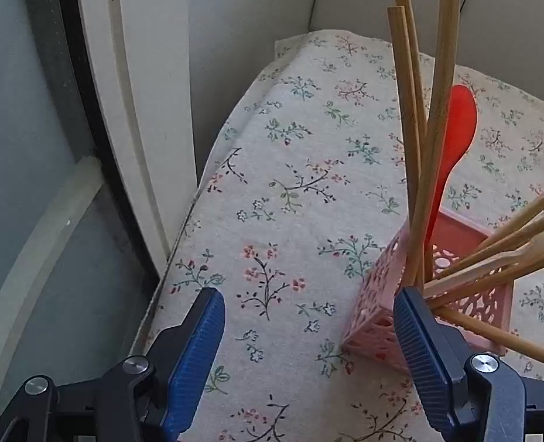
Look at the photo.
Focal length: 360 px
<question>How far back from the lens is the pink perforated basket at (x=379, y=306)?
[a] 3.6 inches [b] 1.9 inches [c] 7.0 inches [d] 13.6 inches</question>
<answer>[c]</answer>
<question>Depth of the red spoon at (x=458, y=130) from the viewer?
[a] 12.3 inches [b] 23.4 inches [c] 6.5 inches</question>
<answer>[c]</answer>
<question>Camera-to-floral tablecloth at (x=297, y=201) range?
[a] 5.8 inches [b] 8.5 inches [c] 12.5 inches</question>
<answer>[c]</answer>
